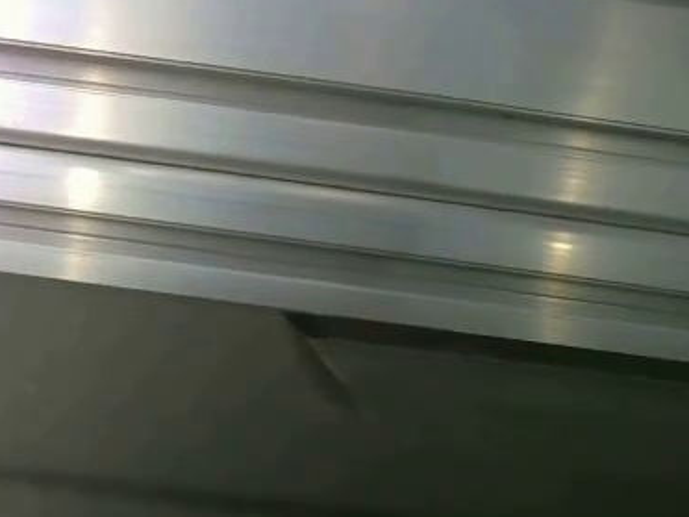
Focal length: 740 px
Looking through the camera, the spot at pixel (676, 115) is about 20 cm away.
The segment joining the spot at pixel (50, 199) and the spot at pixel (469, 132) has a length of 11 cm.
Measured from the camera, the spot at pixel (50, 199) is 19 cm away.
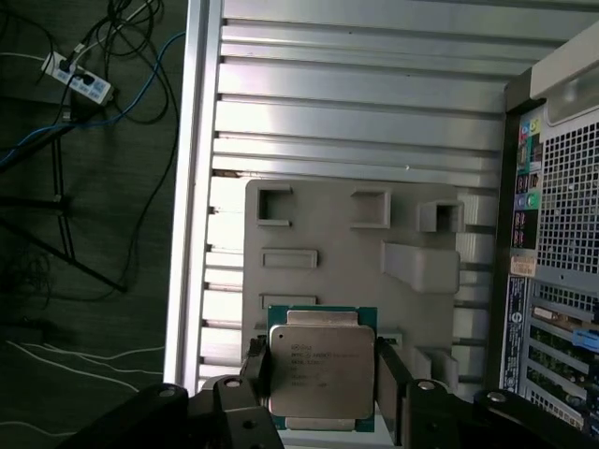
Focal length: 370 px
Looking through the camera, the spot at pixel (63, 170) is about 123 cm away.
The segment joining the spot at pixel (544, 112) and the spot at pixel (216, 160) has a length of 31 cm.
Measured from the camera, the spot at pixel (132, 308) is 124 cm away.
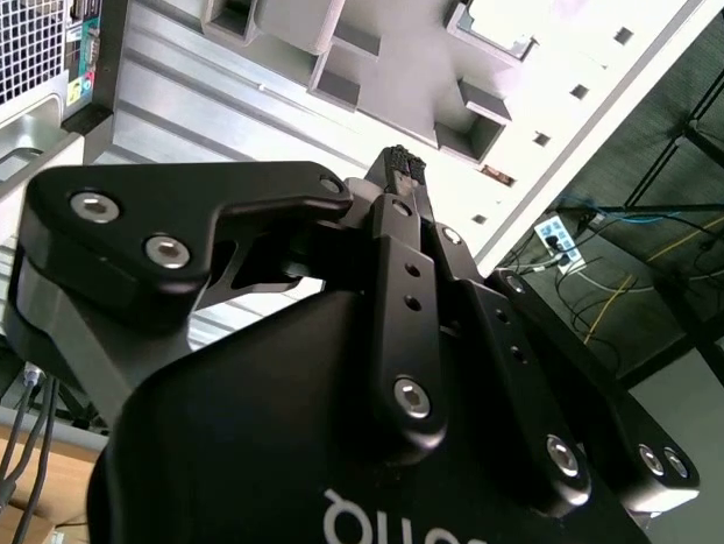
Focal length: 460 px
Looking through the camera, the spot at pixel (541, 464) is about 7 cm away.
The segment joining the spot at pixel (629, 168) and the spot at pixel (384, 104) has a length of 116 cm.
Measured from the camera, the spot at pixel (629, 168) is 124 cm away.
